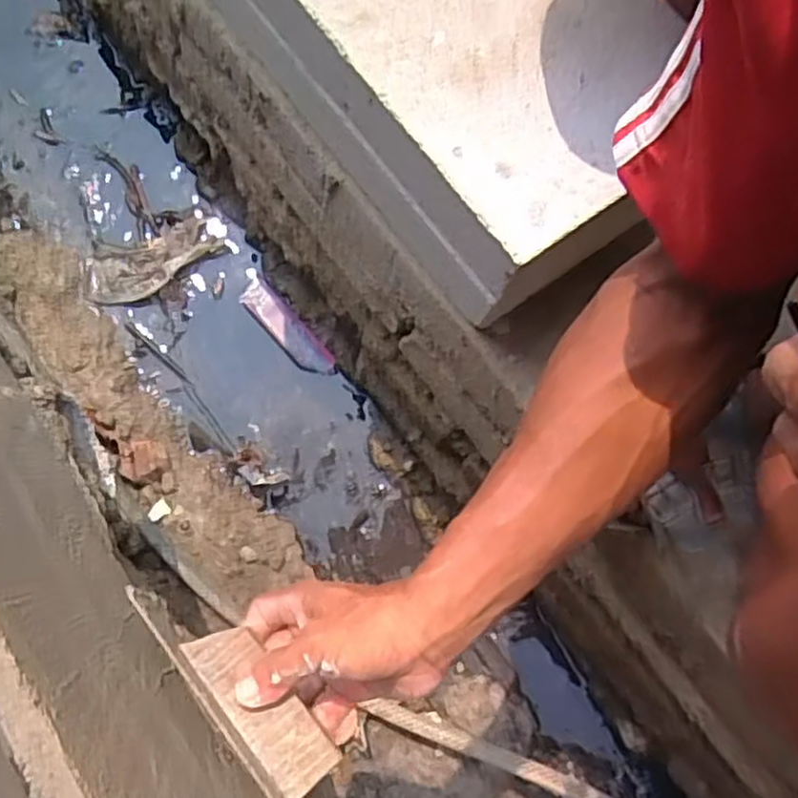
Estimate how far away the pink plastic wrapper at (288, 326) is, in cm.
103.8
